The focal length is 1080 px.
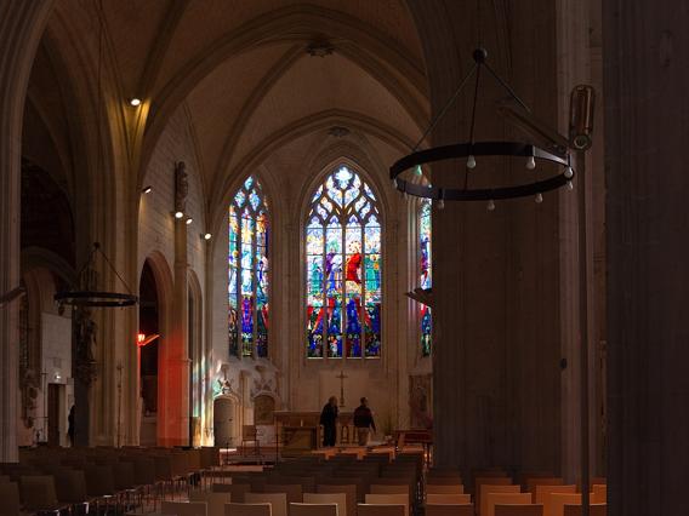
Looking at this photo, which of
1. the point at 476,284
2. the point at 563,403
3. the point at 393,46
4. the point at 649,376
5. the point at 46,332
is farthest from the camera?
the point at 46,332

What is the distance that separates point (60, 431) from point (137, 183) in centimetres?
1143

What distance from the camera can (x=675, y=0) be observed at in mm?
5086

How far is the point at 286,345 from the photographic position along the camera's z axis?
39.6 m

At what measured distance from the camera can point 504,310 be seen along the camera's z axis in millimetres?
17044

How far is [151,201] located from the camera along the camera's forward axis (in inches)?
1131

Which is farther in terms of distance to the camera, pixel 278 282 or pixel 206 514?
pixel 278 282

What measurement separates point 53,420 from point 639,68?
104ft

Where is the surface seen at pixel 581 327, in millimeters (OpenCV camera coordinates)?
(1647, 484, 7477)

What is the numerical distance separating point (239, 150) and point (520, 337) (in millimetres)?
20842

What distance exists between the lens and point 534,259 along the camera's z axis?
14.7 metres

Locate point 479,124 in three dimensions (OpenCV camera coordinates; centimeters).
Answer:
(222, -220, 1765)

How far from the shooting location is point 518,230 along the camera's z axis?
16232mm

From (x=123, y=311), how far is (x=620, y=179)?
22439 millimetres

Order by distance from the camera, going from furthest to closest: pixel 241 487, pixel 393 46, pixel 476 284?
pixel 393 46, pixel 476 284, pixel 241 487

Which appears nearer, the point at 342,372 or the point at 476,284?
the point at 476,284

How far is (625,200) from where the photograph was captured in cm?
543

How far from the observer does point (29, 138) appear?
2741 cm

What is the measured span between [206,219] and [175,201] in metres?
3.50

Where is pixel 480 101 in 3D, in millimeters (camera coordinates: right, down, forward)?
(2228, -2565, 17574)

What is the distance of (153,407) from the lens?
112 ft

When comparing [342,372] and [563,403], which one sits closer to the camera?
[563,403]

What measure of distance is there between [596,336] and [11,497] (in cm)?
868
